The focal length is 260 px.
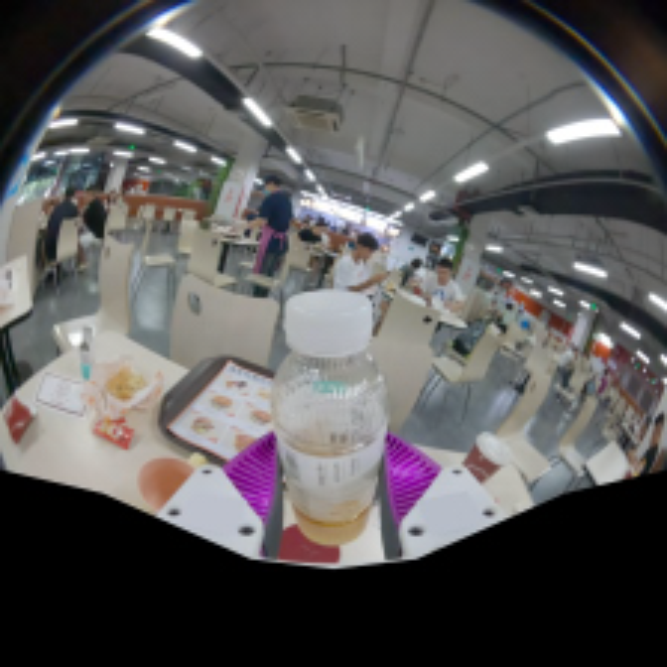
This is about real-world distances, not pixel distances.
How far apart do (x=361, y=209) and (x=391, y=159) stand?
2.15 m

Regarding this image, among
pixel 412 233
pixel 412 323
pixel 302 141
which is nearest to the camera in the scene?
pixel 412 323

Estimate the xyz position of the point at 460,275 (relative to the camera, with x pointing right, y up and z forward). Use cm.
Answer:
(336.4, 152.7, 625.7)

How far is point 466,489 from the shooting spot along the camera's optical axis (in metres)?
0.08

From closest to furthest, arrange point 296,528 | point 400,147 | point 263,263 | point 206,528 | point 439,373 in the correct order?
point 206,528 → point 296,528 → point 439,373 → point 263,263 → point 400,147

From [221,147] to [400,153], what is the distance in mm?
5021

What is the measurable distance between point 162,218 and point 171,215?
0.37 metres

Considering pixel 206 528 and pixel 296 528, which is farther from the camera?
pixel 296 528

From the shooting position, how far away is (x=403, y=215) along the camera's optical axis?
7.13 m

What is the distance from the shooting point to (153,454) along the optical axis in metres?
0.30

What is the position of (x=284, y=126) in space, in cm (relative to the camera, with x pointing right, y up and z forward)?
(-109.6, 456.4, 430.5)

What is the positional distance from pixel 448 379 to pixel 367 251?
4.623 feet

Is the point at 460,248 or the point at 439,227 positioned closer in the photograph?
the point at 460,248

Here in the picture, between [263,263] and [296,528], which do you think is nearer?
[296,528]

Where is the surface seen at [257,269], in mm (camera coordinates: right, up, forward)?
(-884, 733, 2872)

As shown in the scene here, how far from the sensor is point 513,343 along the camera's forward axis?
3978 millimetres

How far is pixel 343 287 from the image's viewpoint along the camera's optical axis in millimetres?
2544

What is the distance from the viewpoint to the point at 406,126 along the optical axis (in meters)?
3.48

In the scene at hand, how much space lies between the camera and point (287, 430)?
10.0 cm

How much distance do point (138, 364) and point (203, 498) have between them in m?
0.55

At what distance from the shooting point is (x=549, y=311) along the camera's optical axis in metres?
5.72

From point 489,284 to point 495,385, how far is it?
426.1 centimetres

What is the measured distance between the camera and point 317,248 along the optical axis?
167.12 inches
